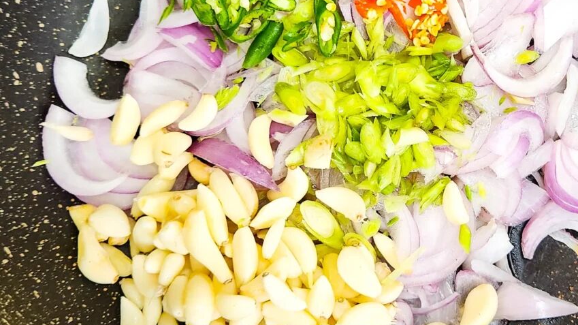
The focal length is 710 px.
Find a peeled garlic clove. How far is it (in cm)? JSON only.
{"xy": [204, 246], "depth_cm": 26.6}
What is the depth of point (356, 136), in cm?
28.3
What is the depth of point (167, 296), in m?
0.277
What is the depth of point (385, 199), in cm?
28.5
